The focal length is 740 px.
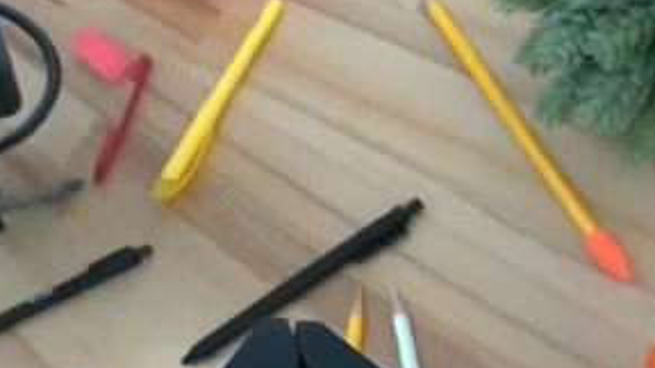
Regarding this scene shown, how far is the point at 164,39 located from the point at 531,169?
0.237 m

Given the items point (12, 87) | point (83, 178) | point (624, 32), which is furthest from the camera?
point (83, 178)

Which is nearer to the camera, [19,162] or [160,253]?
[160,253]

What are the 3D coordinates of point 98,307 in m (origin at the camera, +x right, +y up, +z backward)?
(-0.130, -0.070, -0.405)

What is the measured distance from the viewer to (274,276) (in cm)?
38.1

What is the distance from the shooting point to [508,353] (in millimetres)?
336

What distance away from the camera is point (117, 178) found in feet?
1.426

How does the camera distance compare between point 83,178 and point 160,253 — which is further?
point 83,178

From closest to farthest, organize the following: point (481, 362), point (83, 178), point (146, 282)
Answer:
point (481, 362), point (146, 282), point (83, 178)

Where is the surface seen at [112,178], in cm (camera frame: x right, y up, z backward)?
(-13.0, 0.4, -43.5)

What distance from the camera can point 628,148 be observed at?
285 mm

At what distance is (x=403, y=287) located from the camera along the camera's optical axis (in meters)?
0.360

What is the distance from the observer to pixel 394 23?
417mm

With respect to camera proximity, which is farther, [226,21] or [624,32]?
[226,21]

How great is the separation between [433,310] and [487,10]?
0.162 meters

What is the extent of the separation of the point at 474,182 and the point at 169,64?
0.203 meters

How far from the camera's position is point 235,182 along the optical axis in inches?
16.12

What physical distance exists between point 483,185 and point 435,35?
0.090 m

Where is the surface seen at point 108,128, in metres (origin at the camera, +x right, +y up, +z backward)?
(-0.138, 0.035, -0.450)

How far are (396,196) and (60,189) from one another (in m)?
0.210

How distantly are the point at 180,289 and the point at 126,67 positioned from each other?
0.156m

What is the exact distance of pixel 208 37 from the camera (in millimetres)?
453

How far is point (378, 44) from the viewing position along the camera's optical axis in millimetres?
415
